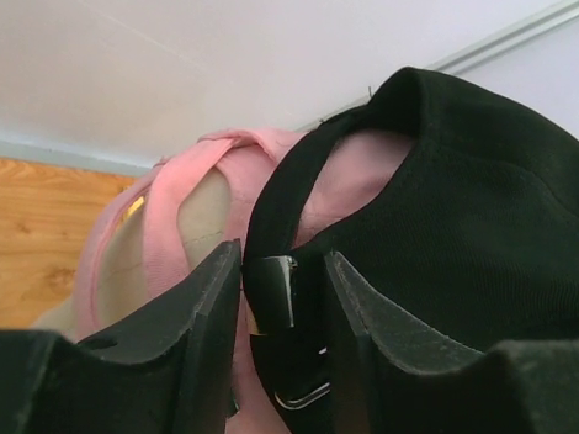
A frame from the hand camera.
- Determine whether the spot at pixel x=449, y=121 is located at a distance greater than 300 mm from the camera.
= No
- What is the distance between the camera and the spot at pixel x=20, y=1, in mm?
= 384
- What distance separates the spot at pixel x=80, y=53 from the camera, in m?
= 0.473
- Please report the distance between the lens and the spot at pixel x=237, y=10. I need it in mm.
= 490
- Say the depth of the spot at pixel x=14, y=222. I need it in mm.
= 544
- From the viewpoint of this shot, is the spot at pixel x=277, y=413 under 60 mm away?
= No
